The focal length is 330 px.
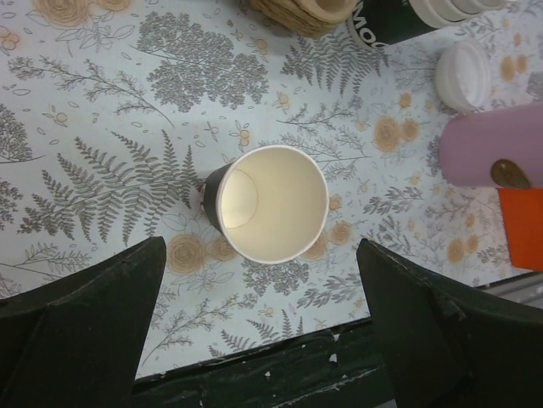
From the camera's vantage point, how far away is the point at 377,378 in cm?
44.6

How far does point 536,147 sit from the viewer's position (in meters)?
0.363

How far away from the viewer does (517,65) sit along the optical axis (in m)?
0.534

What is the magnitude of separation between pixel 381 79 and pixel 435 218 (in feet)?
0.691

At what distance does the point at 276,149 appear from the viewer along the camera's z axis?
240 millimetres

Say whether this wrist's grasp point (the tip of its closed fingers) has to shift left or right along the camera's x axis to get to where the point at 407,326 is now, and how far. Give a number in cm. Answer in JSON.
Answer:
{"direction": "right", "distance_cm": 4.4}

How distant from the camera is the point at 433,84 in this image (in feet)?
1.495

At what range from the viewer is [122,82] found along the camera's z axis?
291mm

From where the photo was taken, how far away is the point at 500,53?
51.4 cm

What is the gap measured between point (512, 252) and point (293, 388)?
438 millimetres

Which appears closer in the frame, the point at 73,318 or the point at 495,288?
the point at 73,318

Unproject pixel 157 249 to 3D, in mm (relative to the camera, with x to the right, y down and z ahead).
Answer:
(-45, 18, 139)

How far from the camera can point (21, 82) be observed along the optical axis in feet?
0.853

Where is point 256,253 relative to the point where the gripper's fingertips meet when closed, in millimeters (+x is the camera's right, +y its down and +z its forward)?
(-5, 17, 102)

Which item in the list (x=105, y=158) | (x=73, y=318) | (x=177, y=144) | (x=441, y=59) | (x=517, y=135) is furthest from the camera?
(x=441, y=59)

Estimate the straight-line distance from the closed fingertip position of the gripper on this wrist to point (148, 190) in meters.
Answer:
0.192

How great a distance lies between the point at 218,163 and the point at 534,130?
1.150ft

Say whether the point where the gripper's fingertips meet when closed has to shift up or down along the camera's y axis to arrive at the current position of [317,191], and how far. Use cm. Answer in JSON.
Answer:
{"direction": "up", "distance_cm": 3.0}

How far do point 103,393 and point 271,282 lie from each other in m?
0.281

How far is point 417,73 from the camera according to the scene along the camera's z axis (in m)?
0.441

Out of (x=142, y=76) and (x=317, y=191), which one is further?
(x=142, y=76)

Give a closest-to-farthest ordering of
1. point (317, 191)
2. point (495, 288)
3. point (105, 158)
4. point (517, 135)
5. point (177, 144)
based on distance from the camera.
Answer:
point (317, 191), point (105, 158), point (177, 144), point (517, 135), point (495, 288)

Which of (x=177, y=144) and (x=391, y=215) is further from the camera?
(x=391, y=215)

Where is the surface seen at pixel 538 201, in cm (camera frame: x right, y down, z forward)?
(41.2, -0.9, 49.5)

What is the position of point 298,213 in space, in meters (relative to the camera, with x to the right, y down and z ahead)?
(0.028, 0.006, 0.283)

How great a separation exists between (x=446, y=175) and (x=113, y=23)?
0.450 m

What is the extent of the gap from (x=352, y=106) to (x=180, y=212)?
0.238 m
